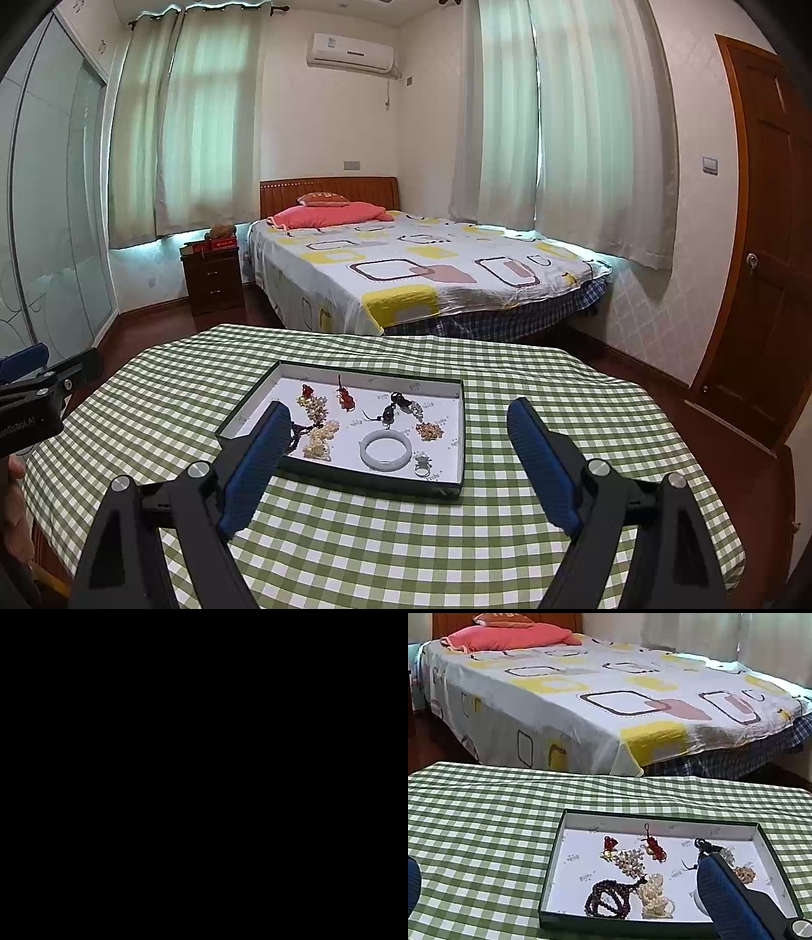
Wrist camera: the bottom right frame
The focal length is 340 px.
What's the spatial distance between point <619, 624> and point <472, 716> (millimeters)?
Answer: 1738 mm.
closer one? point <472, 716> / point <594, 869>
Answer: Point <594, 869>.
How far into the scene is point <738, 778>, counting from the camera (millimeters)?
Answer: 1230 mm.
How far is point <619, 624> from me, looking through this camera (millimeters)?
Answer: 2611 mm.
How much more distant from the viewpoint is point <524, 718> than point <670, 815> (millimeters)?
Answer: 428 mm.
